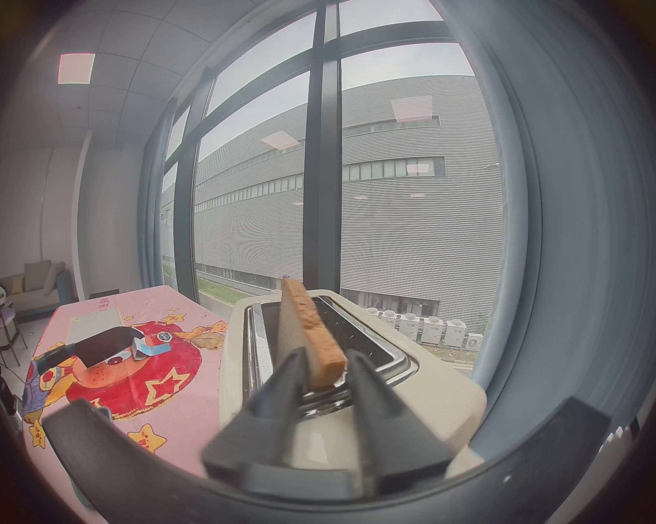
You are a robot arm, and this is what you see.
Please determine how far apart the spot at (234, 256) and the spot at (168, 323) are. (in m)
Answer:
~0.757 m
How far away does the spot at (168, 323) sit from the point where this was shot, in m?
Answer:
~0.381 m
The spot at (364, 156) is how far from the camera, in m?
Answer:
~0.589 m
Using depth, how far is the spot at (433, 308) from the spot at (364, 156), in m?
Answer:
~0.596 m
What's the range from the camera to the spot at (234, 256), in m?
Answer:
~1.089 m
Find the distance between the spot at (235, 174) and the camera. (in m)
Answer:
~1.012 m
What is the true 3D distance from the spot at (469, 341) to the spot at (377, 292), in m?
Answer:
~0.378 m
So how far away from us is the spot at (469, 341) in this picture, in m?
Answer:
~0.479 m
